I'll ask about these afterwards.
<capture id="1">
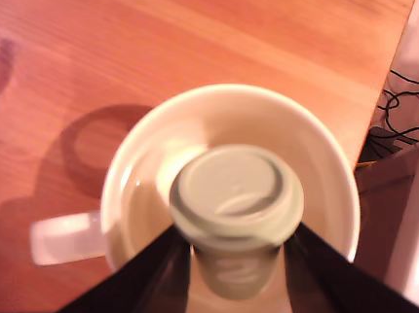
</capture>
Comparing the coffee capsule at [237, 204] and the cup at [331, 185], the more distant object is the cup.
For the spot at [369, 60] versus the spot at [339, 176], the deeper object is the spot at [369, 60].
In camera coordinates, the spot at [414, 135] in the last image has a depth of 37.6 inches.
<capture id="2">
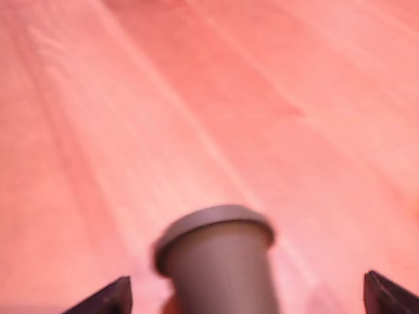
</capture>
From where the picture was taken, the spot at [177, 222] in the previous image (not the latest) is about 4.3 inches away.
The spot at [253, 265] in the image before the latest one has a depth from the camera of 4.5 inches.
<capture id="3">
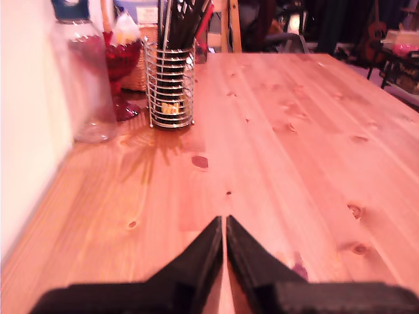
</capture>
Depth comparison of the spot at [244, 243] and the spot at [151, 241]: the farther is the spot at [151, 241].
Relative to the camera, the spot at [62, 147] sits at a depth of 18.8 inches.
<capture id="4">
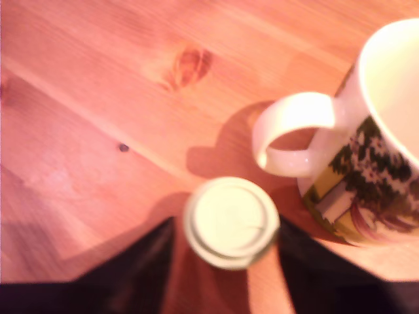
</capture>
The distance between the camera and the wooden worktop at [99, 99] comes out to 7.2 inches.
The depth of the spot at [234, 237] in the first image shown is 4.1 inches.
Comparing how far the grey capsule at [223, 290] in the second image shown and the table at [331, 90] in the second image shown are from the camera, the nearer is the grey capsule.
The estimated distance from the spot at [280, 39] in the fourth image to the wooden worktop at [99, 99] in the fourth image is 5.4 inches.
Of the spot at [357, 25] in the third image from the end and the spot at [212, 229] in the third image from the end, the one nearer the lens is the spot at [212, 229] in the third image from the end.
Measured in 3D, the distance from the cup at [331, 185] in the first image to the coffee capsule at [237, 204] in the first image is 2.1 inches.
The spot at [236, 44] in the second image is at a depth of 10.4 inches.
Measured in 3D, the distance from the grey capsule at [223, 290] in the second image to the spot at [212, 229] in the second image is 0.6 inches.
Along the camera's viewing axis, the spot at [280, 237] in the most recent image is 4.5 inches out.
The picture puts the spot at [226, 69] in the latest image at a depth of 8.1 inches.
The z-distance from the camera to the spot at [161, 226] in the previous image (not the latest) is 14.2 inches.
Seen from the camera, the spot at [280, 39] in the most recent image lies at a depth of 8.8 inches.
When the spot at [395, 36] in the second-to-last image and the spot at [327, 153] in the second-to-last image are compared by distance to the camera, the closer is the spot at [327, 153] in the second-to-last image.
